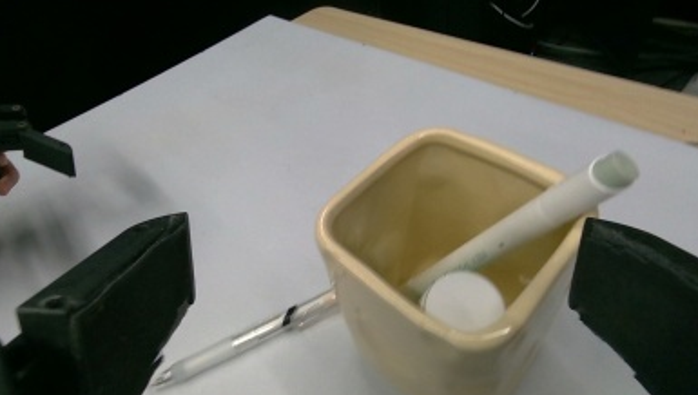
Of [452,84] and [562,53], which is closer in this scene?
[452,84]

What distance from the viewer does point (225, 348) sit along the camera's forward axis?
9.15 inches

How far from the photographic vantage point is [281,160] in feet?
1.160

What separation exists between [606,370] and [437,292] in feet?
0.424

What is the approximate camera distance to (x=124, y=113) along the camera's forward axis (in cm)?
47.2

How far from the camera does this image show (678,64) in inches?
54.28

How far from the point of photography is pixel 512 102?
1.154ft

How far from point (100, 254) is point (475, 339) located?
0.096 metres

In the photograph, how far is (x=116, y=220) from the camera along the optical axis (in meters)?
0.338

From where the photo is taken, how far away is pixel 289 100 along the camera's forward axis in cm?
42.4

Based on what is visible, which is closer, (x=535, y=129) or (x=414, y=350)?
(x=414, y=350)

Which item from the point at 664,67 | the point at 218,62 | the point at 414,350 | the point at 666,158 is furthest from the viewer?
the point at 664,67

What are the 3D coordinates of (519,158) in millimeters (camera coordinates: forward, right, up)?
(156, 67, 15)

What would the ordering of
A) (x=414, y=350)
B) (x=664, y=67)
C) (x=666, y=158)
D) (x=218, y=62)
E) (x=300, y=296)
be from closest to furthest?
(x=414, y=350), (x=300, y=296), (x=666, y=158), (x=218, y=62), (x=664, y=67)

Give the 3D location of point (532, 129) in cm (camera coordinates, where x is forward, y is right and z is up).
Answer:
(32.3, 14.9, 5.5)

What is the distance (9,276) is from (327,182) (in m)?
0.271

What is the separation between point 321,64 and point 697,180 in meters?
0.362

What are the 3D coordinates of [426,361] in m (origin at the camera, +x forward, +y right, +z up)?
(0.131, 0.026, -0.055)

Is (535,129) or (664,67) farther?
(664,67)

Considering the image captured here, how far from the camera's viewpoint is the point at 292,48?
0.510 meters

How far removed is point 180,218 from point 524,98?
34.2 centimetres

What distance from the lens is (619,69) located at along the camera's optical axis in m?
1.376

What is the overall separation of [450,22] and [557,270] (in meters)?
1.360
